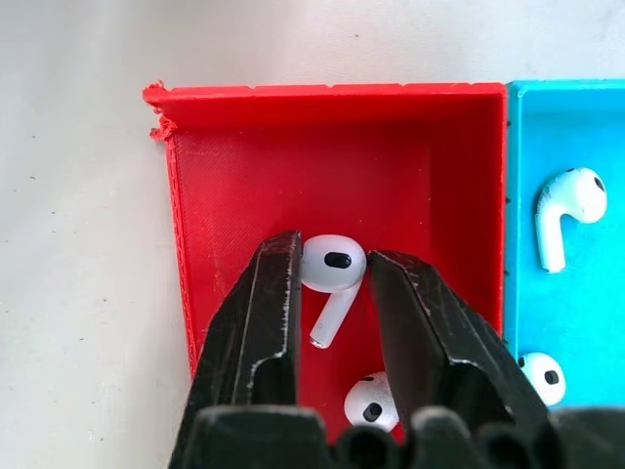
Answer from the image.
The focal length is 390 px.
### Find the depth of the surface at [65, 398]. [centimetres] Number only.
10

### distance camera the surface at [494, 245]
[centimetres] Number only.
8

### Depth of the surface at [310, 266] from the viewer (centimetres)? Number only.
9

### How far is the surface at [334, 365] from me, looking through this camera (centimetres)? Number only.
11

